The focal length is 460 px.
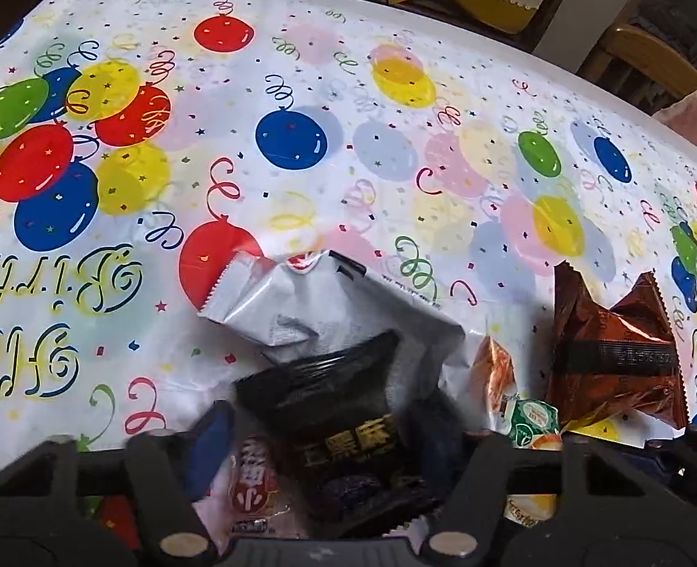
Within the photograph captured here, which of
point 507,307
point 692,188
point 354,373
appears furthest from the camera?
point 692,188

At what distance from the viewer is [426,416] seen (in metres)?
0.121

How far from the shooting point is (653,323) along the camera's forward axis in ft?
0.613

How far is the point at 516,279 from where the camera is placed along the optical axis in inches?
9.27

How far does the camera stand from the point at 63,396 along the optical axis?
0.145 m

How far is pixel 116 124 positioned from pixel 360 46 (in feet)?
0.601

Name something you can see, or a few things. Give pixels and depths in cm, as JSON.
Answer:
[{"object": "pink packet", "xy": [257, 487], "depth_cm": 14.4}, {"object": "balloon tablecloth", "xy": [19, 322], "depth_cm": 15.1}, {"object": "black snack packet", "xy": [349, 432], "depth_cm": 12.7}, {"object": "silver packet", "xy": [324, 309], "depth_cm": 13.5}]

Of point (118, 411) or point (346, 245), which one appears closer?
point (118, 411)

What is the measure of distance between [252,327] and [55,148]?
0.530ft

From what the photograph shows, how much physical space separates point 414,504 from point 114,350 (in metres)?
0.123

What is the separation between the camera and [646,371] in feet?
0.581

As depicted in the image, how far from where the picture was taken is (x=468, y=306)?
8.54 inches

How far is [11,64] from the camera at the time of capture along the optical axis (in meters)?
0.213

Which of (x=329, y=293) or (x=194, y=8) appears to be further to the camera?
(x=194, y=8)

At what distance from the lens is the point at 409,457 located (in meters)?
0.127

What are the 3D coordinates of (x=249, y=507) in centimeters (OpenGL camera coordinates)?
(-3.4, -7.8, -14.3)

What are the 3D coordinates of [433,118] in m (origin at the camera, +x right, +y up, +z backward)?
(0.056, 0.107, -0.282)

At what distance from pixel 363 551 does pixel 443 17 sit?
6.661 feet
